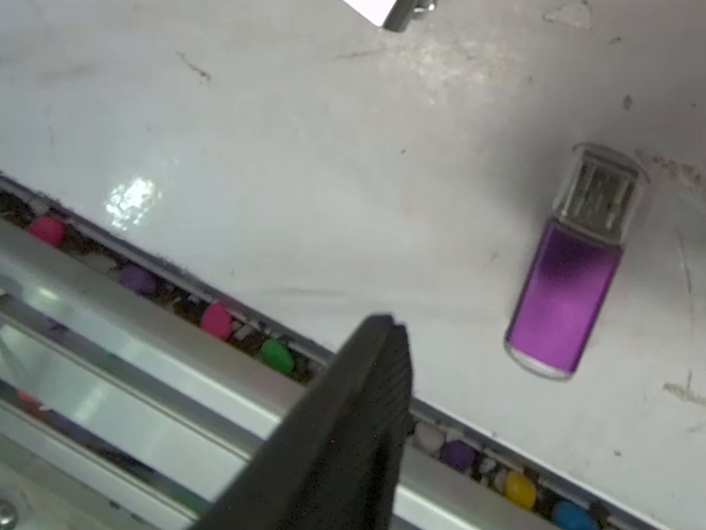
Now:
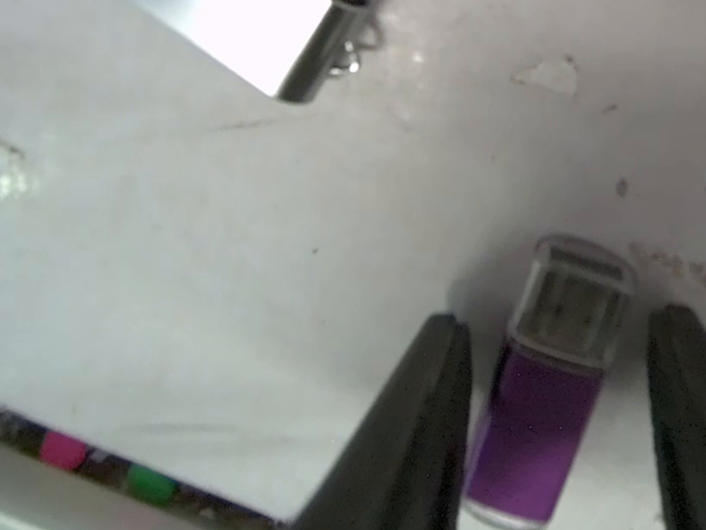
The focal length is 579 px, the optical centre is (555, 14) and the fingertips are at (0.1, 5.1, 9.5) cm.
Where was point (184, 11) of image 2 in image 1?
out of view
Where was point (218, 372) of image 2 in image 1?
[333, 246]
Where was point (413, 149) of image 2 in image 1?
[473, 72]
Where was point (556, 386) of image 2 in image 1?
[584, 257]
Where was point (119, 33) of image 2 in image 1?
out of view
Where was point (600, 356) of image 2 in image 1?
[618, 235]
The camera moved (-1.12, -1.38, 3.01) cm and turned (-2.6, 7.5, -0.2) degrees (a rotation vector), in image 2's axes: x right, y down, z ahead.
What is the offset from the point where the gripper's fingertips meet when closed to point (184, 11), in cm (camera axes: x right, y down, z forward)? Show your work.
Match in image 1: out of view, so can't triangulate
Estimated depth ≈ 7.9 cm
Right of the camera = (x − centre x) × depth ÷ focal length = (184 − 555) × 7.9 ÷ 579 = -5.1 cm
Down from the camera = (y − centre y) × depth ÷ focal length = (11 − 14) × 7.9 ÷ 579 = 0.0 cm
Offset = (right, down, depth) − fingertips = (-5.1, 0.0, 7.9) − (0.1, 5.1, 9.5) = (-5.2, -5.1, -1.6) cm
Between the fingers? no
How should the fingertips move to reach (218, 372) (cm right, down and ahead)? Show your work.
Match in image 1: (333, 246)
Lens distortion: small
Corrected for the turn = (333, 246) rotated by (2.6, -7.5, 0.2) degrees = (245, 228)
Parallax in y = 228 − 372 = -144 px
Pixels from centre = 228 − 14 = 214 px
Depth = (focal length × move down − pixels from centre × move ahead) ÷ parallax = (579 × (-1.38) − 214 × 3.01) ÷ (-144) = (-799.02 − 644.14) ÷ (-144) = -1443.16 ÷ (-144) = 10.0 cm
Right of the camera ≈ -5.8 cm
Down from the camera ≈ 5.8 cm
Offset = (right, down, depth) − fingertips = (-5.8, 5.8, 10.0) − (0.1, 5.1, 9.5) = (-5.9, 0.7, 0.5) cm
Between the fingers? no
